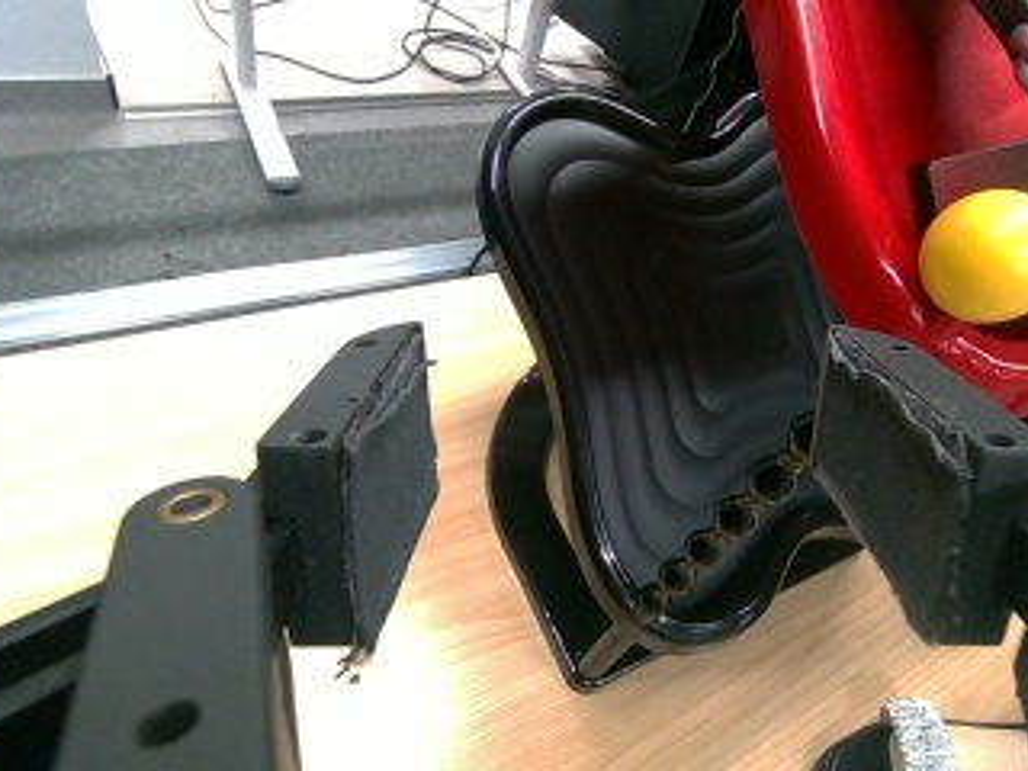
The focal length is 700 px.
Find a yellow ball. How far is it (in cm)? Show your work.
Pixel: (994, 239)
Edge pixels: (994, 191), (994, 322)
Apparent size = 322 - 191 = 131 px
Physical size ~ 3.0 cm
Distance = focal length * physical size / apparent size = 700 * 3.0 / 131 = 16.0 cm
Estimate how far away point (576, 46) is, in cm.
232.5
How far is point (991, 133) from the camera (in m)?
0.22
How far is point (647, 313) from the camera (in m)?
0.38
